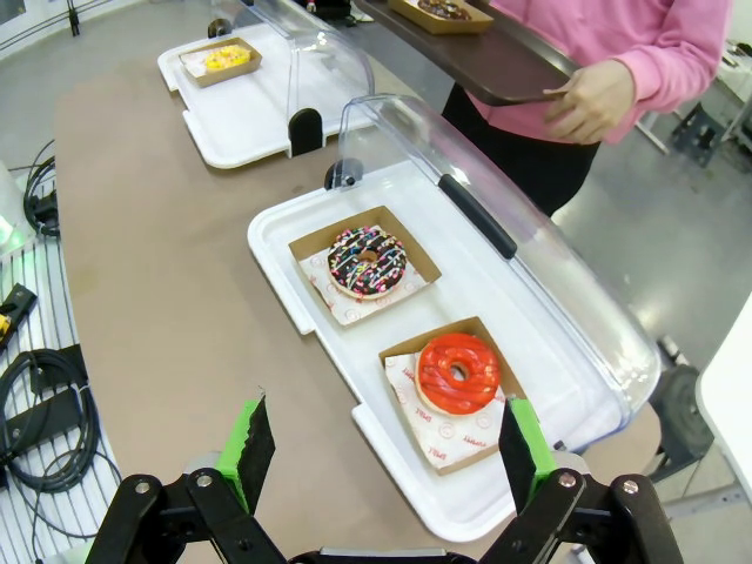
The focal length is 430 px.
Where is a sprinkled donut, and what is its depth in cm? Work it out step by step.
Pixel: (367, 257)
Edge pixels: (328, 263), (405, 263)
Apparent size = 405 - 328 = 77 px
Actual size: about 9.1 cm
Distance = focal length * actual size / apparent size = 430 * 9.1 / 77 = 50.8 cm
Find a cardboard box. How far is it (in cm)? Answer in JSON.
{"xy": [320, 240], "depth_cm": 52.1}
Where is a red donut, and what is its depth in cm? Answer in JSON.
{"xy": [444, 393], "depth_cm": 42.6}
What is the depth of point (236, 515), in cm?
7.9
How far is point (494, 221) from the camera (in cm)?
32.8
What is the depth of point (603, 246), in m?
1.90
